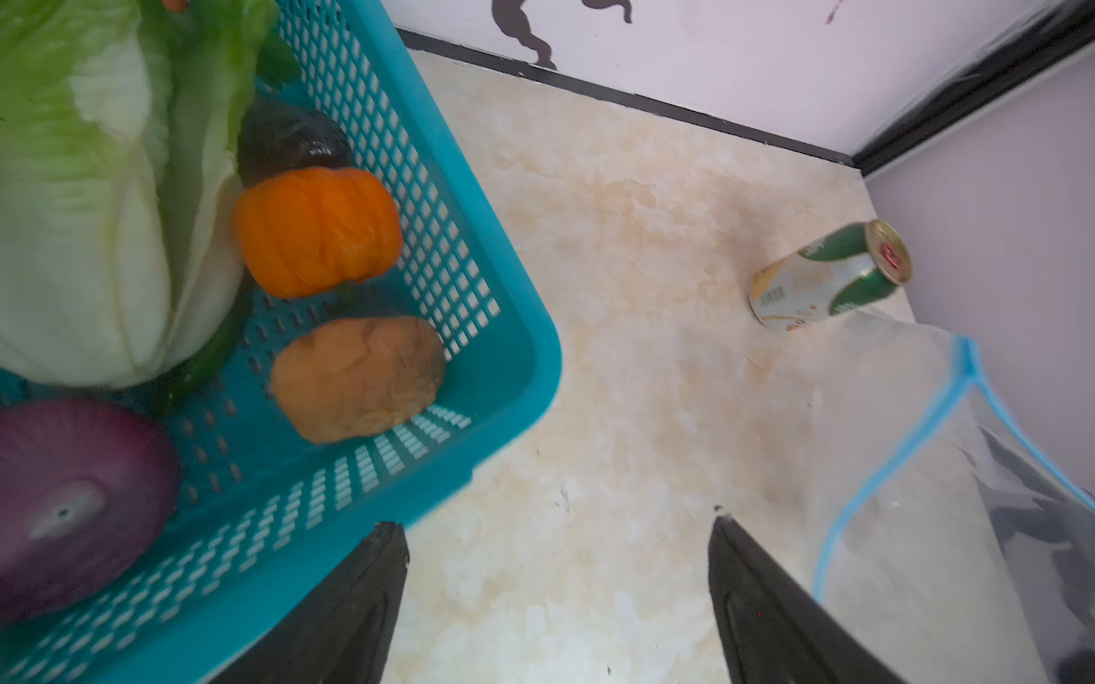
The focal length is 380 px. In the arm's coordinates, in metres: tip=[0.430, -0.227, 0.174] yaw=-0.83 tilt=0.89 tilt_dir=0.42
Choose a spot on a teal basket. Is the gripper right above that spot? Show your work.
Teal basket: pixel (154, 635)
Spot straight below the gripper: (453, 508)
Gap right in the picture ≈ -0.094 m
Gap up in the picture ≈ -0.023 m
Picture right, in the arm's axes = (cos(yaw), sin(yaw)) = (cos(-0.83), sin(-0.83)) = (0.675, -0.738)
Picture up, in the arm's axes = (-sin(yaw), cos(yaw)) = (0.738, 0.675)
Move = gap right × picture right + gap up × picture up = -0.094 × (0.675, -0.738) + (-0.023) × (0.738, 0.675) = (-0.080, 0.054) m
Target = tip + move = (0.430, -0.227) + (-0.080, 0.054) = (0.350, -0.173) m
Length of the move = √((-0.080)² + 0.054²) = 0.097 m
Lined up (within 0.02 m)? 0.097 ≥ 0.02, so no
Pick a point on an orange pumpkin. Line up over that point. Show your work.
Orange pumpkin: pixel (317, 219)
Spot straight below the gripper: (453, 508)
Gap right in the picture ≈ -0.083 m
Gap up in the picture ≈ 0.121 m
Picture right, in the arm's axes = (cos(yaw), sin(yaw)) = (cos(-0.83), sin(-0.83)) = (0.675, -0.738)
Picture up, in the arm's axes = (-sin(yaw), cos(yaw)) = (0.738, 0.675)
Move = gap right × picture right + gap up × picture up = -0.083 × (0.675, -0.738) + 0.121 × (0.738, 0.675) = (0.033, 0.143) m
Target = tip + move = (0.430, -0.227) + (0.033, 0.143) = (0.463, -0.084) m
Length of the move = √(0.033² + 0.143²) = 0.147 m
Already lined up (within 0.02 m)? 0.147 ≥ 0.02, so no
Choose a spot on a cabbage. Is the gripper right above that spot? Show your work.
Cabbage: pixel (127, 86)
Spot straight below the gripper: (453, 508)
Gap right in the picture ≈ -0.145 m
Gap up in the picture ≈ 0.142 m
Picture right, in the arm's axes = (cos(yaw), sin(yaw)) = (cos(-0.83), sin(-0.83)) = (0.675, -0.738)
Picture up, in the arm's axes = (-sin(yaw), cos(yaw)) = (0.738, 0.675)
Move = gap right × picture right + gap up × picture up = -0.145 × (0.675, -0.738) + 0.142 × (0.738, 0.675) = (0.007, 0.203) m
Target = tip + move = (0.430, -0.227) + (0.007, 0.203) = (0.437, -0.024) m
Length of the move = √(0.007² + 0.203²) = 0.203 m
Lined up (within 0.02 m)? 0.203 ≥ 0.02, so no
